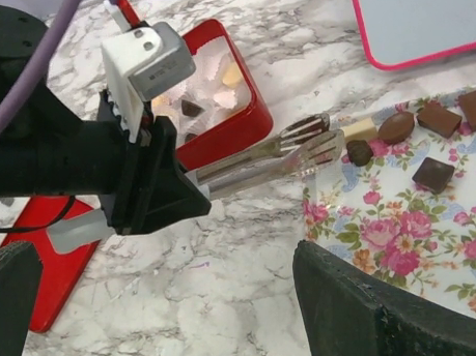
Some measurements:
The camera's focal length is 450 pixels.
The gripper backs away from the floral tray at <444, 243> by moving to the left.
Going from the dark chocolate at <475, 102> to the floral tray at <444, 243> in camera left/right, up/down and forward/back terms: 4 cm to the left, 13 cm down and 2 cm back.
